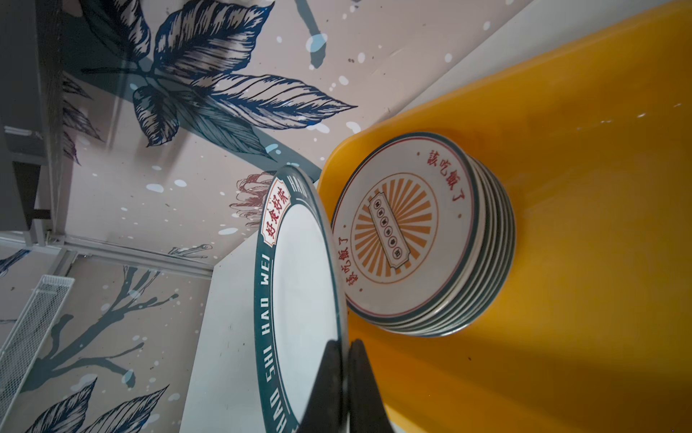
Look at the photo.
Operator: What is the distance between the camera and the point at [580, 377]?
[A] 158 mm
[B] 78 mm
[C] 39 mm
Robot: [A]
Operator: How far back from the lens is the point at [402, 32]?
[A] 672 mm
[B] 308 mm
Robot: [B]
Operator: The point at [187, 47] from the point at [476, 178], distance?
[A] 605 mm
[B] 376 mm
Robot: [B]
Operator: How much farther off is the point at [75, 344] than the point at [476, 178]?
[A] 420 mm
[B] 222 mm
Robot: [A]
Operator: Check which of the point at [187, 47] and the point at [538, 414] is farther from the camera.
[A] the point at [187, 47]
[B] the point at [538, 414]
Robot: [A]
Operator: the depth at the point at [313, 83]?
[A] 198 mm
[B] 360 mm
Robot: [B]
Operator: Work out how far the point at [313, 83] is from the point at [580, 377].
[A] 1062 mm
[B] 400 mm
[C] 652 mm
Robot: [B]
